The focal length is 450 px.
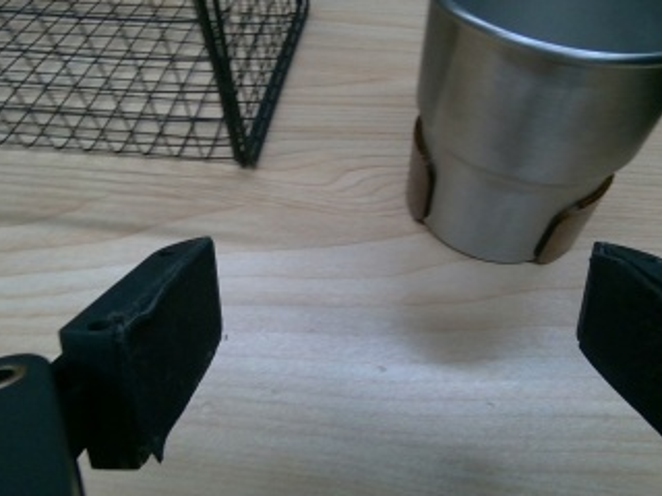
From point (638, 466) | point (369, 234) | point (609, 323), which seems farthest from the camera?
point (369, 234)

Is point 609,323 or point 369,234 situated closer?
point 609,323

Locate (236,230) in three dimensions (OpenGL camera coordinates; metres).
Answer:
(-0.035, 0.007, -0.173)

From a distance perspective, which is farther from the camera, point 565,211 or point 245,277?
point 245,277

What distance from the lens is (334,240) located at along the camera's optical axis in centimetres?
16.9

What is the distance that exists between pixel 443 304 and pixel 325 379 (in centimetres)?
4.7

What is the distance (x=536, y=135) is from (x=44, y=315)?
0.530 ft

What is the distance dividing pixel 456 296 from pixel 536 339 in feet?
0.096

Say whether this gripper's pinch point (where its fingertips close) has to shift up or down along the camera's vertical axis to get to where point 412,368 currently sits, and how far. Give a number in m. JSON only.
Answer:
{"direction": "down", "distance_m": 0.031}

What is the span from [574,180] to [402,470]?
0.093 m

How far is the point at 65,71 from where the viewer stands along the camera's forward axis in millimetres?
238

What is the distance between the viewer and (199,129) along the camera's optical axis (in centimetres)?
20.9

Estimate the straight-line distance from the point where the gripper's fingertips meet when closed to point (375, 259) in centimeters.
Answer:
5.1

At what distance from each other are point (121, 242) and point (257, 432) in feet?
0.293

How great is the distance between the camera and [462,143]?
12.6 cm

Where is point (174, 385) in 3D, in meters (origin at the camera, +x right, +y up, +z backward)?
(-0.026, -0.023, -0.076)

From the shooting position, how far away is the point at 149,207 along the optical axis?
182mm

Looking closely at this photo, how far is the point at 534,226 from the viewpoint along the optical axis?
0.141 metres

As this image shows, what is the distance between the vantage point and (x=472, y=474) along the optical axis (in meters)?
0.120

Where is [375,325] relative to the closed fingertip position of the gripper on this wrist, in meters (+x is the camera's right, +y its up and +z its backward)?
(-0.002, -0.019, -0.036)

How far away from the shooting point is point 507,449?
12.3cm

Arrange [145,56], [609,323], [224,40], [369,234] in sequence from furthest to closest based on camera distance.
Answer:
1. [145,56]
2. [369,234]
3. [224,40]
4. [609,323]

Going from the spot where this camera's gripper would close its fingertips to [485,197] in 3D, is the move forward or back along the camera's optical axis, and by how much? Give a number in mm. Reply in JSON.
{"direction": "forward", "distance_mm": 25}

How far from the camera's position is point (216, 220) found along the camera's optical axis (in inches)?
6.95

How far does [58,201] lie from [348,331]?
0.128m

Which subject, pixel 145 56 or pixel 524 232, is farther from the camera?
pixel 145 56

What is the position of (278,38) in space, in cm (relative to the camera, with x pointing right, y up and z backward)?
(-2.9, 11.9, -25.6)
